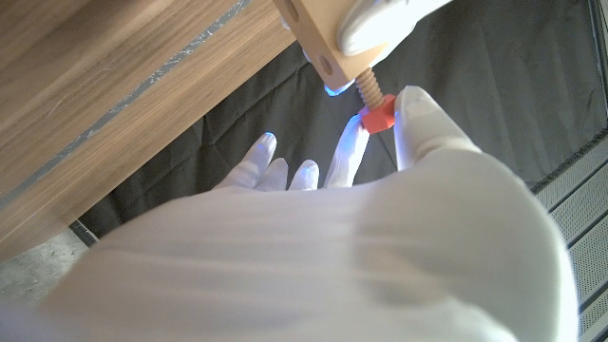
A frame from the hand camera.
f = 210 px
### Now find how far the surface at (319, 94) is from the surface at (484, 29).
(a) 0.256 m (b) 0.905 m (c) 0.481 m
(c)

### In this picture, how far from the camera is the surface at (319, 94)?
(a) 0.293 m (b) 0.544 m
(b)

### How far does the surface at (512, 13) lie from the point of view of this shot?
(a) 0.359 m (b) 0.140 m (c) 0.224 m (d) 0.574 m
(d)

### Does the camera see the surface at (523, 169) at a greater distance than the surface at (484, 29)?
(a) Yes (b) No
(a)

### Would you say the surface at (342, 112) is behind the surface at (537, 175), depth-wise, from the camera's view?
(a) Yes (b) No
(b)

